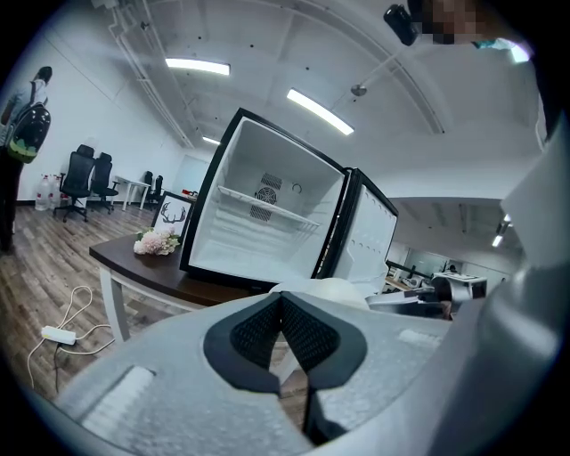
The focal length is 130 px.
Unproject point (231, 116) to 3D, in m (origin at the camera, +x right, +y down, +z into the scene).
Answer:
(-1.469, -3.104, 3.007)

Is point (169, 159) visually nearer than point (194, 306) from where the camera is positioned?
No

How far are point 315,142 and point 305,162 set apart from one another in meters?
3.324

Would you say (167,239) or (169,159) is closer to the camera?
(167,239)

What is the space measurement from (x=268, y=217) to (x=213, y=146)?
5.089m

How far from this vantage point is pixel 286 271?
0.500m

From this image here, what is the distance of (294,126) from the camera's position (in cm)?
286.5

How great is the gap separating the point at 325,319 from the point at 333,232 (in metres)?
0.410

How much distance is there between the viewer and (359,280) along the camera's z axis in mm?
498

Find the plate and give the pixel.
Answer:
(344, 290)

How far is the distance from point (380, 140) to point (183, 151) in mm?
5829

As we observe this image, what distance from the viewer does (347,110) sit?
183.8 centimetres

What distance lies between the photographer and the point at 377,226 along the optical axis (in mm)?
509

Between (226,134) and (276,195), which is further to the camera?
(276,195)

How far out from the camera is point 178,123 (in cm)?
289.0

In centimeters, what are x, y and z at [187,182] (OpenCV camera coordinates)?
(-326.4, -151.7, 389.0)

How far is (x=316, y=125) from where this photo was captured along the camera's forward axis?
101.49 inches

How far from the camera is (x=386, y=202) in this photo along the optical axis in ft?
1.694
